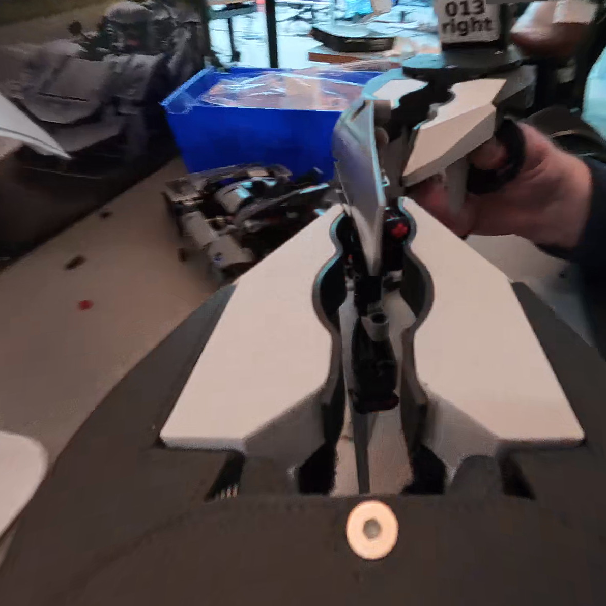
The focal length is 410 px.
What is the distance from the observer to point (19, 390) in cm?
31.4

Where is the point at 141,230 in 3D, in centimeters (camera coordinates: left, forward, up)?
(15.9, 45.5, 8.2)

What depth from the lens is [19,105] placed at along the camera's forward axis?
388 millimetres

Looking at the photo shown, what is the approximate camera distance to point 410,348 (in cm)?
7.8

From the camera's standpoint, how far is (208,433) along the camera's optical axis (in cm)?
7.1

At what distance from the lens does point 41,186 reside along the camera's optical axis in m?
0.432

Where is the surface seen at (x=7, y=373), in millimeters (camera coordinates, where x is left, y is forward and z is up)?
(190, 325, -40)

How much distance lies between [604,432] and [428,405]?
0.090ft

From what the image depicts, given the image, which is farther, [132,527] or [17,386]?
[17,386]

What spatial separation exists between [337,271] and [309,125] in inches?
15.91

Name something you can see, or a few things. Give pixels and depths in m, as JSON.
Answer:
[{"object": "blue bin", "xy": [252, 127], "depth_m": 0.464}]

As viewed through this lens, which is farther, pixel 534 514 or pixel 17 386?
pixel 17 386

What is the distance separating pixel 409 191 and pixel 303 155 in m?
0.304

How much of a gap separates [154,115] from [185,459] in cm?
56.4

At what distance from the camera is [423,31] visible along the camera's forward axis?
1943 millimetres

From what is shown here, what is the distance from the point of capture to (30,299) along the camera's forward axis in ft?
1.251

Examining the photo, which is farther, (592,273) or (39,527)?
(592,273)

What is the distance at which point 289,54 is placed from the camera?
372.3 centimetres
